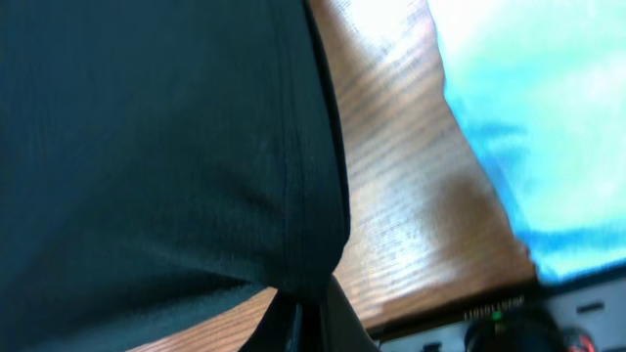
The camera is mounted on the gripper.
Operator: Quick one: the point at column 397, row 318 nearer the lens than the point at column 336, row 305?
Robot: No.
Operator: How far does the camera sit from the point at column 357, row 111 in millimetres?
Robot: 229 mm.
Operator: What distance is there between the point at column 603, row 286 and the point at column 365, row 237 in millimetres?
Robot: 169 mm.
